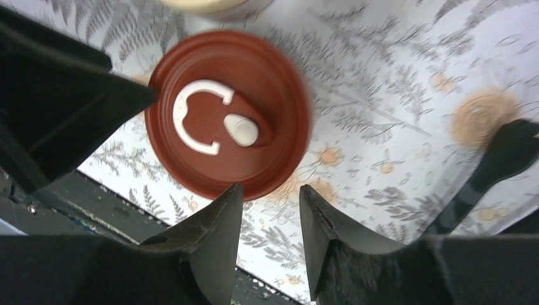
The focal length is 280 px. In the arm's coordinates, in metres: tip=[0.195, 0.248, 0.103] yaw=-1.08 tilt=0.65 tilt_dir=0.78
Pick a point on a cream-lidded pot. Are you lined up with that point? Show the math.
Cream-lidded pot: at (242, 12)
Where the gripper would land if lowered vertically: (281, 171)
Error right in the image ≈ -0.035 m
Error up in the image ≈ 0.106 m
Image right, in the arm's axes = (cos(yaw), sin(yaw)) = (cos(-1.08), sin(-1.08)) = (0.471, -0.882)
Image up, in the arm's axes = (-sin(yaw), cos(yaw)) = (0.882, 0.471)
Move = error right * image right + error up * image up = -0.035 * (0.471, -0.882) + 0.106 * (0.882, 0.471) = (0.077, 0.081) m
Target = tip + move = (0.195, 0.248) + (0.077, 0.081) = (0.272, 0.329) m
Distance to move = sqrt(0.077^2 + 0.081^2) = 0.112 m
Lined up (within 0.02 m)? 0.112 >= 0.02, so no
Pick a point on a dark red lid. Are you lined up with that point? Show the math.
Dark red lid: at (227, 57)
Where the gripper would land if lowered vertically: (281, 171)
Error right in the image ≈ -0.034 m
Error up in the image ≈ 0.072 m
Image right, in the arm's axes = (cos(yaw), sin(yaw)) = (cos(-1.08), sin(-1.08)) = (0.471, -0.882)
Image up, in the arm's axes = (-sin(yaw), cos(yaw)) = (0.882, 0.471)
Move = error right * image right + error up * image up = -0.034 * (0.471, -0.882) + 0.072 * (0.882, 0.471) = (0.047, 0.064) m
Target = tip + move = (0.195, 0.248) + (0.047, 0.064) = (0.242, 0.312) m
Distance to move = sqrt(0.047^2 + 0.064^2) = 0.079 m
Lined up (within 0.02 m)? 0.079 >= 0.02, so no
